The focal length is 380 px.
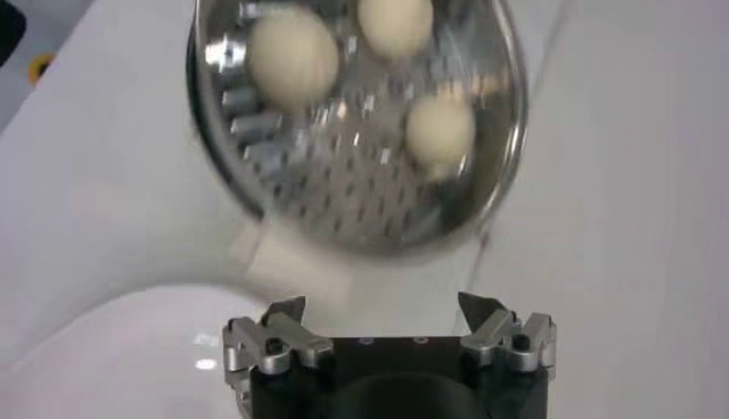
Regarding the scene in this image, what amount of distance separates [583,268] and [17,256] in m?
0.629

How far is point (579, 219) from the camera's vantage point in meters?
0.526

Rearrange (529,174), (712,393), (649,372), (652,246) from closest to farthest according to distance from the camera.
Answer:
(712,393) → (649,372) → (652,246) → (529,174)

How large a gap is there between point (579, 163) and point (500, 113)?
267mm

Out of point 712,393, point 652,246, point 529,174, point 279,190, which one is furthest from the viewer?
point 529,174

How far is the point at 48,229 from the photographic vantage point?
35.9cm

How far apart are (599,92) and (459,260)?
346 millimetres

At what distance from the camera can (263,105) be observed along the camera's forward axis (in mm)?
310

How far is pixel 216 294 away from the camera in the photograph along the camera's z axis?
406 millimetres

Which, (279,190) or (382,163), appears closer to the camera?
(279,190)

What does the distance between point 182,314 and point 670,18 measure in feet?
2.520

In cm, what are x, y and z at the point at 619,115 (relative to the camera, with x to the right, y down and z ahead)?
(37.0, -14.8, 54.6)

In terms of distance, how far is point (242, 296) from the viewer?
16.47 inches

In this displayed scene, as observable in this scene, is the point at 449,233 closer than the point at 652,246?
Yes

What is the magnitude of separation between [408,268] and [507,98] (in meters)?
0.274

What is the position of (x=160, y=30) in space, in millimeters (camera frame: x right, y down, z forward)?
(-228, -205, 409)

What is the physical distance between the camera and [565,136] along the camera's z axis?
23.87 inches

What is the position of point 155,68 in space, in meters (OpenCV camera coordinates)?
(-0.232, -0.161, 0.406)

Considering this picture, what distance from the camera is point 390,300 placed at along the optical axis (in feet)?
1.756

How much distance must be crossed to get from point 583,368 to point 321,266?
35.6 centimetres

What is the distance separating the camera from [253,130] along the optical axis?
1.004 ft

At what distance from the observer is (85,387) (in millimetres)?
363

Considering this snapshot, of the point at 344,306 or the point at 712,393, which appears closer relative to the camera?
the point at 712,393
